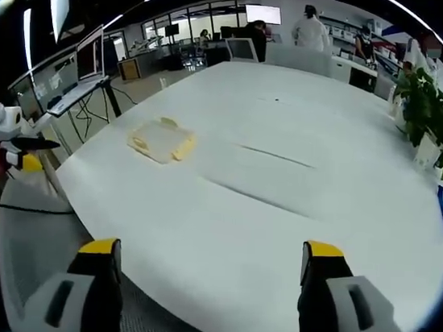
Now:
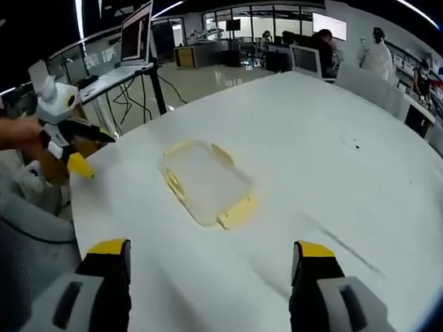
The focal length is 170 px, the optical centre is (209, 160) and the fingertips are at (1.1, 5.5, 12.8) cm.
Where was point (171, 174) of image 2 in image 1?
[137, 139]
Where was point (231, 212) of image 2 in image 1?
[180, 149]
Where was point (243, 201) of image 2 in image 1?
[186, 142]
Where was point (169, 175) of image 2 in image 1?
[135, 140]
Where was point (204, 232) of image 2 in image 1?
[164, 167]
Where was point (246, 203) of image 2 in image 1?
[188, 142]
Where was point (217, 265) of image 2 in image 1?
[177, 181]
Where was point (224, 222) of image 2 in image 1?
[177, 156]
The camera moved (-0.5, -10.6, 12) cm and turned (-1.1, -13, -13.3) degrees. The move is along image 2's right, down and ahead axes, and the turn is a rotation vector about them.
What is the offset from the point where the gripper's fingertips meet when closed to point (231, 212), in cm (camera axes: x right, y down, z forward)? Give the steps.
Same point in image 1: (180, 149)
Lens distortion: small
With the camera's turn undone = (180, 149) rotated by (1.1, 13, 13.3) degrees = (222, 144)
Parallax in y = 144 - 212 = -68 px
Pixels from centre = 144 - 160 = -16 px
Depth = (focal length × move down - pixels from centre × move ahead) / parallax = (170 × (-10.6) - (-16) × 12) / (-68) = (-1802 - (-192)) / (-68) = -1610 / (-68) = 23.7 cm
Right of the camera ≈ 3.1 cm
Down from the camera ≈ 7.5 cm
From the fingertips = (right, down, depth) - fingertips = (3.1, 7.5, 23.7) - (1.1, 5.5, 12.8) = (2.0, 2.0, 10.9) cm
Would closing now pinch that exact spot? no
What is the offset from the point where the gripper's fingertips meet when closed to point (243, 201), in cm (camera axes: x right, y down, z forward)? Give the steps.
Same point in image 1: (186, 142)
Lens distortion: small
With the camera's turn undone = (186, 142) rotated by (1.1, 13, 13.3) degrees = (230, 138)
Parallax in y = 138 - 201 = -63 px
Pixels from centre = 138 - 160 = -22 px
Depth = (focal length × move down - pixels from centre × move ahead) / parallax = (170 × (-10.6) - (-22) × 12) / (-63) = (-1802 - (-264)) / (-63) = -1538 / (-63) = 24.4 cm
Right of the camera ≈ 5.0 cm
Down from the camera ≈ 6.1 cm
From the fingertips = (right, down, depth) - fingertips = (5.0, 6.1, 24.4) - (1.1, 5.5, 12.8) = (3.9, 0.6, 11.6) cm
Would closing now pinch that exact spot? no
